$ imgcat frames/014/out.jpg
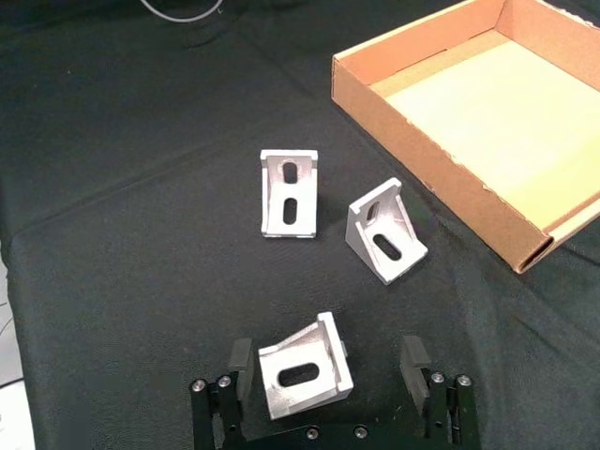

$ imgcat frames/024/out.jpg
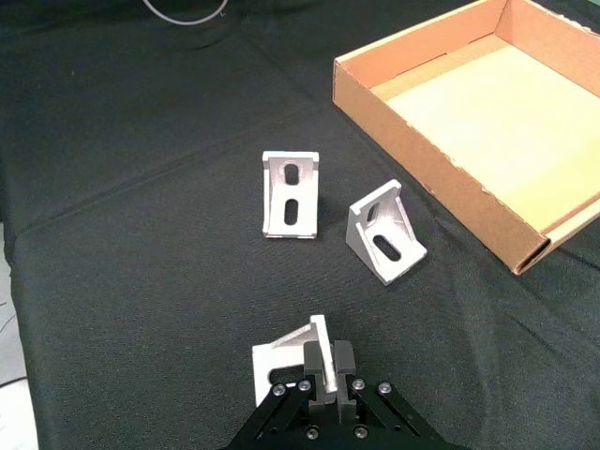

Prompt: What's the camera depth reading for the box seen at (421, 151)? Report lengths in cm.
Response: 25.0 cm

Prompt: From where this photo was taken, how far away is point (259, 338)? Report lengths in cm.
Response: 21.3 cm

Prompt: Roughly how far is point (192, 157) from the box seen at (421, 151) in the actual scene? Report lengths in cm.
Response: 17.1 cm

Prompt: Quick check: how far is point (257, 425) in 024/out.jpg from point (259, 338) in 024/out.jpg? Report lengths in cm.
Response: 9.7 cm

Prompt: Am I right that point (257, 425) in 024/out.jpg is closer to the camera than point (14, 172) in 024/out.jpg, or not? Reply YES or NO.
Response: YES

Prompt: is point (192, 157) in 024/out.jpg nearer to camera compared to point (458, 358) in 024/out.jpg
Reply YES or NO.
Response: NO

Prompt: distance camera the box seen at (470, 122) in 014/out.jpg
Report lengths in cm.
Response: 29.7 cm

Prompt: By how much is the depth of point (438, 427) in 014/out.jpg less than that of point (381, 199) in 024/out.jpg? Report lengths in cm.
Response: 10.0 cm

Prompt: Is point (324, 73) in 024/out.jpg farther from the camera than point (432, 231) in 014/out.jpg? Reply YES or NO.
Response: YES

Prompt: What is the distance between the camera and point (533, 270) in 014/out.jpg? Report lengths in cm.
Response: 22.9 cm

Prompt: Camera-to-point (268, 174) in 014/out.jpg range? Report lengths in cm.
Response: 24.0 cm

